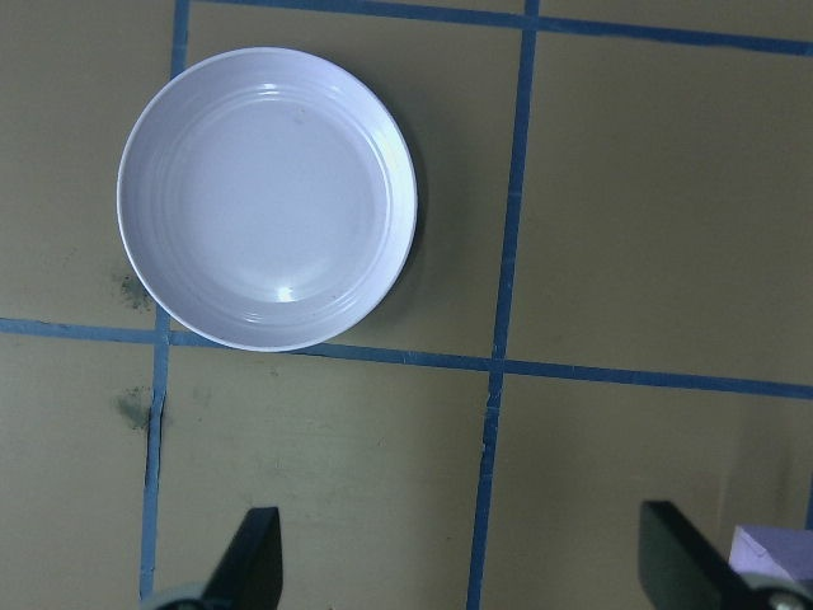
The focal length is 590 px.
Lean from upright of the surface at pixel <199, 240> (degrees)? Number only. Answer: 83
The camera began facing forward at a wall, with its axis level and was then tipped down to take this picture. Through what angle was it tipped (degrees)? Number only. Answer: 86
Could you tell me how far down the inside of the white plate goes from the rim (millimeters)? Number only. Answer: 21
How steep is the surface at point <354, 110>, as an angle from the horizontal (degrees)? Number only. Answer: 36
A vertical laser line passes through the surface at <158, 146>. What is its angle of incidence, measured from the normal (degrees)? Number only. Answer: 34
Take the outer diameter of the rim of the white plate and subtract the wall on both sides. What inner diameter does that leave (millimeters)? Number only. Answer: 187
